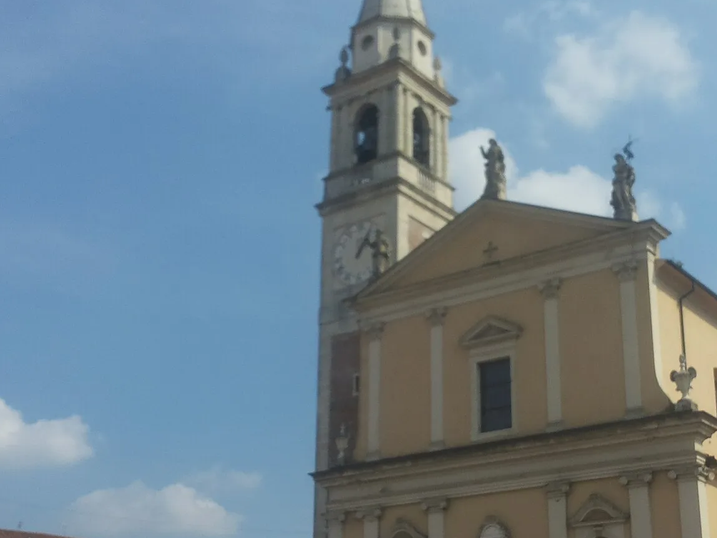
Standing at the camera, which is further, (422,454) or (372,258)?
(372,258)

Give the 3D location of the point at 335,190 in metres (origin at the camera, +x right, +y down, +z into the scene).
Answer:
(-0.76, -2.70, 38.82)

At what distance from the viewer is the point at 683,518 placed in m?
21.8

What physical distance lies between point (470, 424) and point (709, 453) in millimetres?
5632

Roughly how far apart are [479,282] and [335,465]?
6016 mm

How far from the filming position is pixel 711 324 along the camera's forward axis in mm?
26889

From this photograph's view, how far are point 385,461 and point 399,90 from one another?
16.0 metres

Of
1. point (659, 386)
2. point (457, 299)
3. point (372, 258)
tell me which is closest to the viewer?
point (659, 386)

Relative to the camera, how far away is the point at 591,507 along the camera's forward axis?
76.1 feet

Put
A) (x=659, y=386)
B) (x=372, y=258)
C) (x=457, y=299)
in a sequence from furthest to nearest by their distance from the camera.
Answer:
(x=372, y=258)
(x=457, y=299)
(x=659, y=386)

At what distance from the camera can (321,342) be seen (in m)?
37.1

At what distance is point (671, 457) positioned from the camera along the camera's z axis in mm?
22398

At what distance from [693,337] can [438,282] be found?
644 centimetres

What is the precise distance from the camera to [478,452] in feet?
82.9

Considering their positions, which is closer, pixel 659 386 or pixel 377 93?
pixel 659 386

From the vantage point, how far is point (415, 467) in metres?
26.4

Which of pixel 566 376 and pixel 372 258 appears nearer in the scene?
pixel 566 376

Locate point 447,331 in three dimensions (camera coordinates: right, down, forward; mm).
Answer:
(2204, 1541, 27564)

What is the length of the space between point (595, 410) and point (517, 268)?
4157 millimetres

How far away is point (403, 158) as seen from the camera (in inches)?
1476

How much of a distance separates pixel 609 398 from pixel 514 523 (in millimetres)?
3532

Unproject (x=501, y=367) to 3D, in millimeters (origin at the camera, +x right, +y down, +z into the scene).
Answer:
(3425, 2367, 26426)

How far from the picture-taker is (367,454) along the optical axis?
28.0 meters
